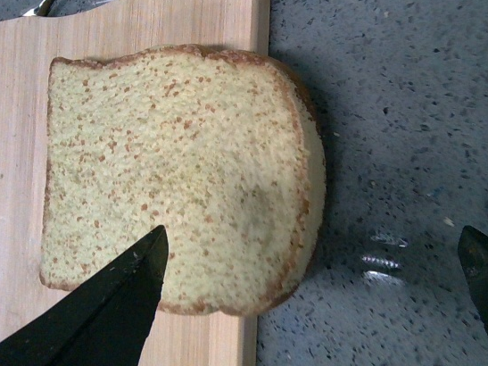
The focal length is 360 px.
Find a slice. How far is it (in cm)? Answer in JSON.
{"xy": [192, 138], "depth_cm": 13.8}
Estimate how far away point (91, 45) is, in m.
0.19
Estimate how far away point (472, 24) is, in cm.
12.5
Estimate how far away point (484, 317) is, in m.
0.09
